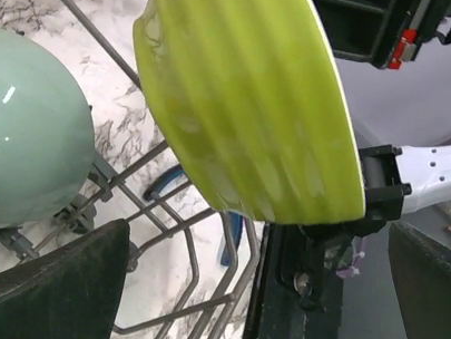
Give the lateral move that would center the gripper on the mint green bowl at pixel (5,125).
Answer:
Left by 12.9 cm.
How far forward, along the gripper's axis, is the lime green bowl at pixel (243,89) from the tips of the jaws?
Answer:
0.7 cm.
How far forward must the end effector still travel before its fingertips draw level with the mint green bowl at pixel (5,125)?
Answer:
7.6 cm.
